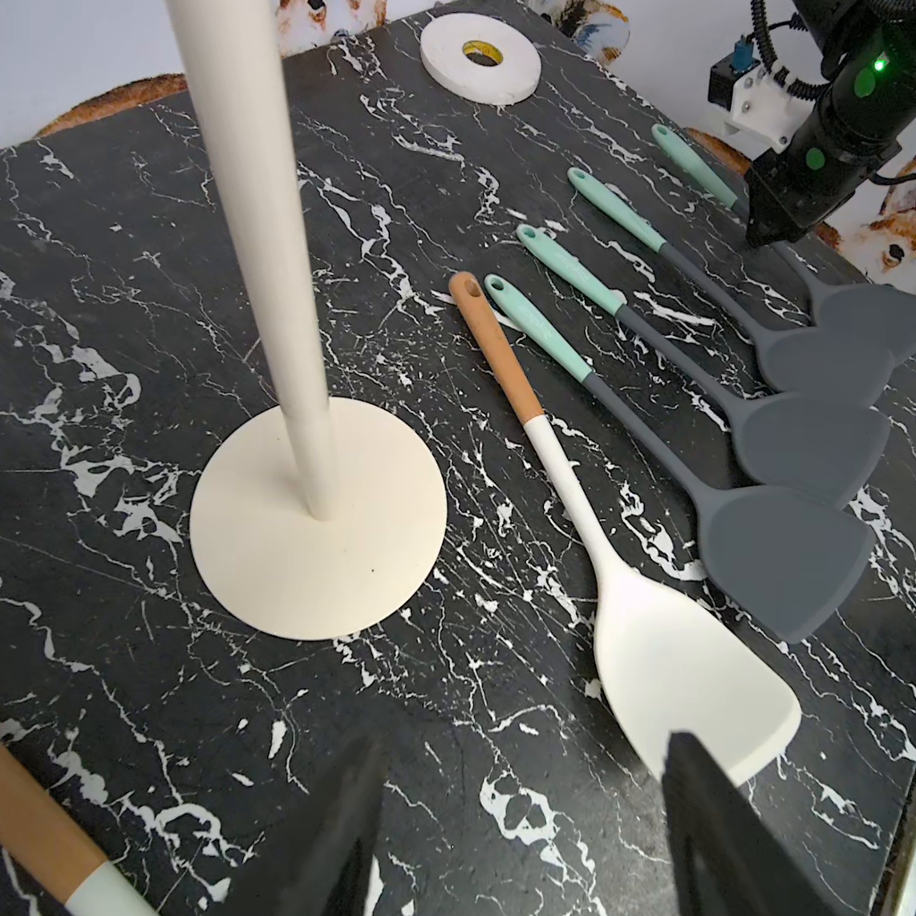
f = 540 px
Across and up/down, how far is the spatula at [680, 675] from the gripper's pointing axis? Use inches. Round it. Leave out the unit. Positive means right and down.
[3, 6]

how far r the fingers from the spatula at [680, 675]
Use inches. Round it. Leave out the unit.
9

